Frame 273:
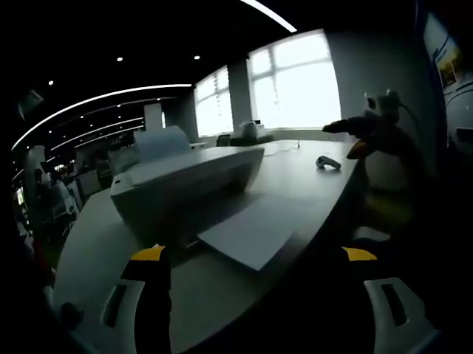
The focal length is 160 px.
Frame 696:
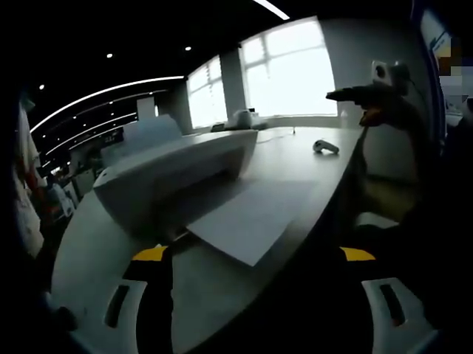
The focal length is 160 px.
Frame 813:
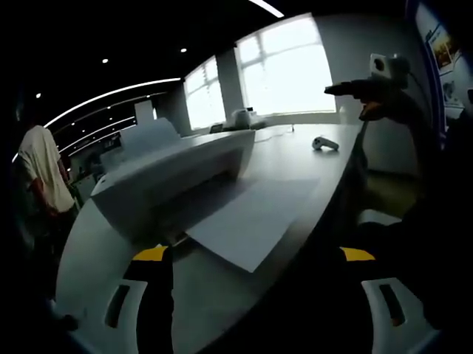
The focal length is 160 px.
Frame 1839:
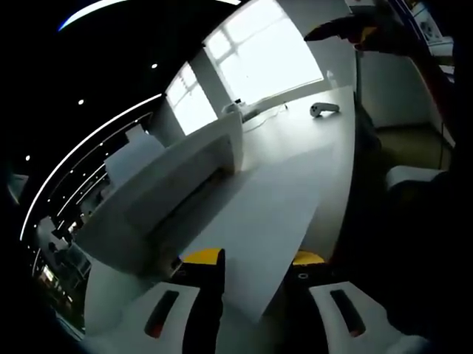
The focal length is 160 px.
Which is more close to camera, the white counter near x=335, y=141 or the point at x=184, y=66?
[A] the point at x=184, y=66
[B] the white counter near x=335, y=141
B
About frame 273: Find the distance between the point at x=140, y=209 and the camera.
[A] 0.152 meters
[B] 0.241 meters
B
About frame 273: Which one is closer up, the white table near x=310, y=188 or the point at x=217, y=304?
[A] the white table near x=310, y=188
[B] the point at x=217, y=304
B
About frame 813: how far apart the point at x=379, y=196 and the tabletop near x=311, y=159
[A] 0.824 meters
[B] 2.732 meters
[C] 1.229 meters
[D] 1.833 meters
C
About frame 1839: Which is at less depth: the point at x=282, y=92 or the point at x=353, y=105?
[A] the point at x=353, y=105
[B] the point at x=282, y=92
A
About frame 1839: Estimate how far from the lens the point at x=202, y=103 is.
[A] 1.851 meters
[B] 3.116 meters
B
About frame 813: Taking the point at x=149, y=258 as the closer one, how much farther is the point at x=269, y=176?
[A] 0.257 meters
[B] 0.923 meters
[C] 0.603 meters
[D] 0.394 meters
D
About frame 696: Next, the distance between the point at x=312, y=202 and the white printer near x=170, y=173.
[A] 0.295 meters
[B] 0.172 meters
A
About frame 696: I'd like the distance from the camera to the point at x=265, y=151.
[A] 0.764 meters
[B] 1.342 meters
A
